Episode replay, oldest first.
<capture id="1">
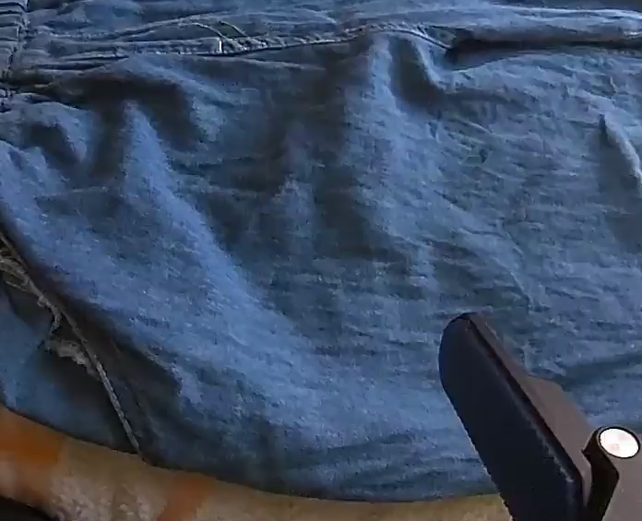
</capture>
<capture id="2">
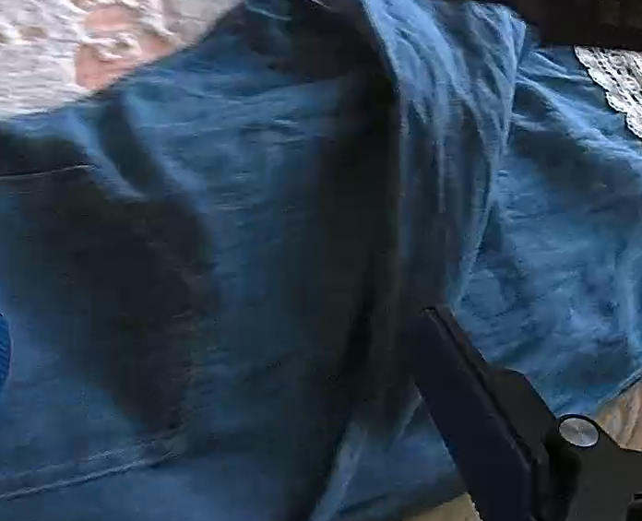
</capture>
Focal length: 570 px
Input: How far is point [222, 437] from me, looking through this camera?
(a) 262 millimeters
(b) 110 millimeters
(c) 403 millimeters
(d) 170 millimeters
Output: (d)
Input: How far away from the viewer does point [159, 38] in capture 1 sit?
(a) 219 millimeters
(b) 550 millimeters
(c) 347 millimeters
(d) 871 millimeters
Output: (a)
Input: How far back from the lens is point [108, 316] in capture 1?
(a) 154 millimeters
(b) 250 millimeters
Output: (a)
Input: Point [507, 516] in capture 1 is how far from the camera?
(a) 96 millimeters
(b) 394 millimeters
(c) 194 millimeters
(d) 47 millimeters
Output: (c)
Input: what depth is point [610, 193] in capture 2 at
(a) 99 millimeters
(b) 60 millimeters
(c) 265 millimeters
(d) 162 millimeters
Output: (c)
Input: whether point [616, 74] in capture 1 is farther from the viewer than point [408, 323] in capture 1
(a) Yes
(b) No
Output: (a)
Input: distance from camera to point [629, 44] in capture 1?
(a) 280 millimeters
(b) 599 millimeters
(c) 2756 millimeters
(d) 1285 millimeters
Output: (a)
